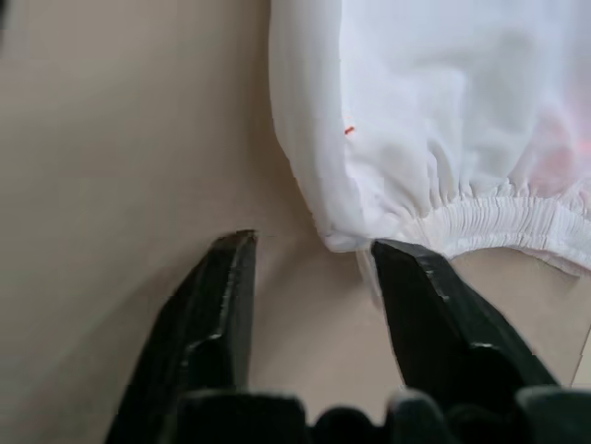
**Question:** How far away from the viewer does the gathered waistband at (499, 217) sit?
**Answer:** 0.147 metres.

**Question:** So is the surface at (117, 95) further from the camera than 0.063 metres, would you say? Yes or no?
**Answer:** Yes.

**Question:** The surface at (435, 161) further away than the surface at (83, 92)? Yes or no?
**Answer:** Yes.

